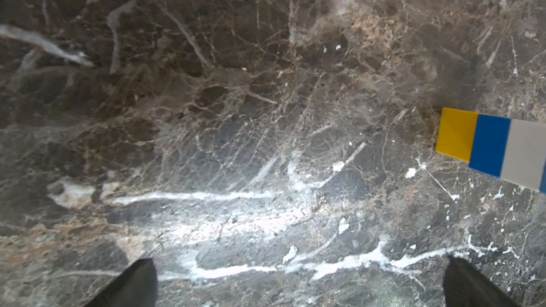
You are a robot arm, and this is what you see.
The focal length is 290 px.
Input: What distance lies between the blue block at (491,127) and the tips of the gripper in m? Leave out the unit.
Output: 0.141
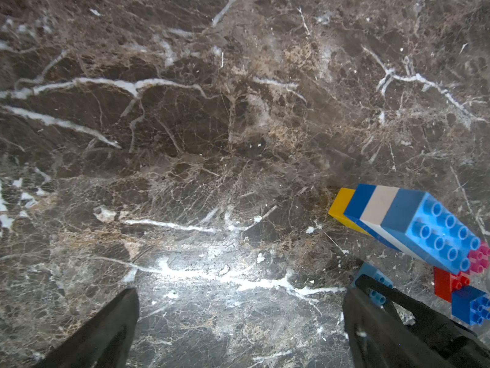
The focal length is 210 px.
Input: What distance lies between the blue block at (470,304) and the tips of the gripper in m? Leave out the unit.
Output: 0.336
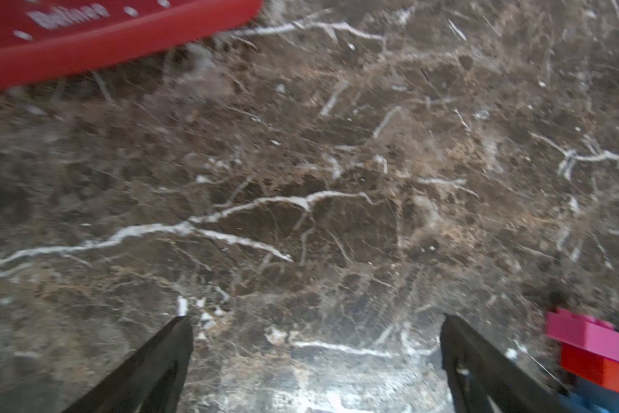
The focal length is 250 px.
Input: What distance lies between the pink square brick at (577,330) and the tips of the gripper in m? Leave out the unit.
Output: 0.236
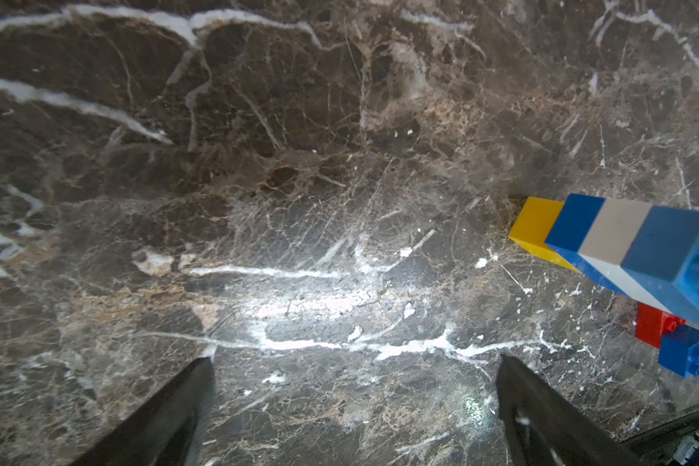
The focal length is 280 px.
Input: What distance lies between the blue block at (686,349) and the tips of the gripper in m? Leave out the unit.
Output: 0.342
